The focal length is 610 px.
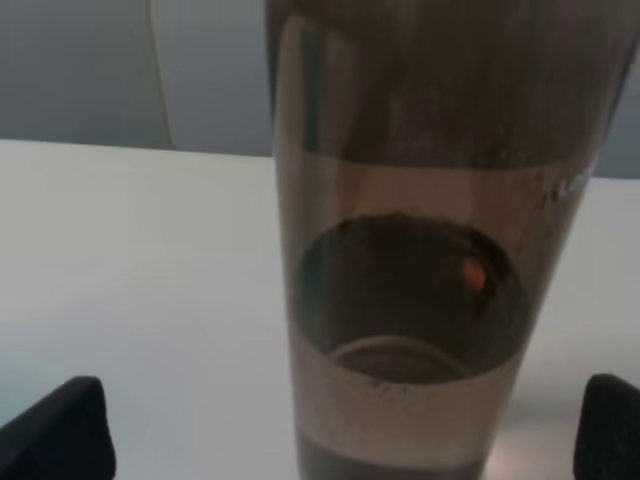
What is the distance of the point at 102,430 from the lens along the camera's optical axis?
0.378ft

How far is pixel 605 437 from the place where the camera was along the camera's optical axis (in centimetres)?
10.5

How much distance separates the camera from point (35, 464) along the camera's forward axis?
0.09 metres

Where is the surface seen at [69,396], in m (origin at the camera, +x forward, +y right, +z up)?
(0.108, -0.044, -0.027)

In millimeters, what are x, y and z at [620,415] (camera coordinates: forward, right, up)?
(101, 49, -28)

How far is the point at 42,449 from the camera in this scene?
9.4 centimetres

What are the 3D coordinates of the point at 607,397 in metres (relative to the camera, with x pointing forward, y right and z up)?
(0.105, 0.049, -0.027)

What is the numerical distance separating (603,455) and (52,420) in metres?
0.09

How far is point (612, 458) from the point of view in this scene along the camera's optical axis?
103 mm

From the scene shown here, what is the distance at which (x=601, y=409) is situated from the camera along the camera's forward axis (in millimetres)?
106

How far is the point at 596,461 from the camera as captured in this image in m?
0.11

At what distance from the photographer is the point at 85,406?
10.7 centimetres

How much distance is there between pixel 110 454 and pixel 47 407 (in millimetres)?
22

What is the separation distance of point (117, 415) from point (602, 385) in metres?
0.18

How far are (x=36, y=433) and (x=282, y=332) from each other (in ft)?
0.53

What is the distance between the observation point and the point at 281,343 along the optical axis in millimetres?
250
